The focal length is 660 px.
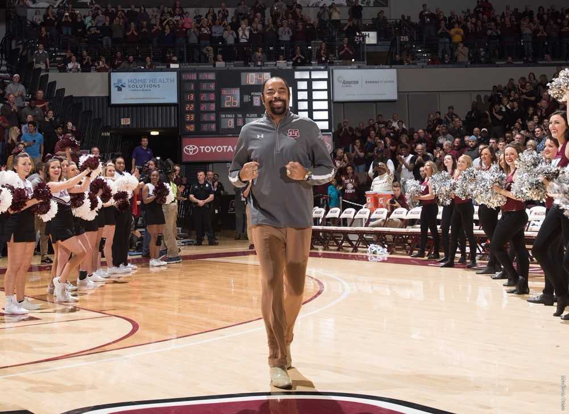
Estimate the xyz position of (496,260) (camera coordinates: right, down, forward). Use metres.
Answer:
(2.99, 0.76, 9.30)

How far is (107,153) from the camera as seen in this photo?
18875mm

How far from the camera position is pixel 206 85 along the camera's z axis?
61.3 ft

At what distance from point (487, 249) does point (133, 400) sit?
8725 mm

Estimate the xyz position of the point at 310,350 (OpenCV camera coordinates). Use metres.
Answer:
(0.19, 1.06, 4.89)

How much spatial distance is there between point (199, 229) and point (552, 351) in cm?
1305

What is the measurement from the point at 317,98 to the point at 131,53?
6.37 m

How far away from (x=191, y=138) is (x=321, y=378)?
1518 cm

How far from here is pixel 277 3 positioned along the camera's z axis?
23.8 meters

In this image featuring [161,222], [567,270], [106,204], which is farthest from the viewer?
[161,222]

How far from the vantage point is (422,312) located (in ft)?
21.2

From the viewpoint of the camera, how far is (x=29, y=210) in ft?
21.8

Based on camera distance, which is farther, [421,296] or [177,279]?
[177,279]

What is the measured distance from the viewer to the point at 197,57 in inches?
817

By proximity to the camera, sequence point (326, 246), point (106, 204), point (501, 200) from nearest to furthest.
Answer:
point (501, 200) → point (106, 204) → point (326, 246)

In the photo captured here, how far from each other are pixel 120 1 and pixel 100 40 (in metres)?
4.28

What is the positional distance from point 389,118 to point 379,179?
363 inches

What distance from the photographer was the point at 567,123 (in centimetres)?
567

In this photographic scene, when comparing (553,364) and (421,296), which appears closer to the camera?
(553,364)

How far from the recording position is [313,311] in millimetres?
6668

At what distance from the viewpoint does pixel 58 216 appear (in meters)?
7.39

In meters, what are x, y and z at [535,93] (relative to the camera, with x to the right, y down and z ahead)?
(7.26, -3.27, 19.02)

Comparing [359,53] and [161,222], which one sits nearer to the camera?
[161,222]
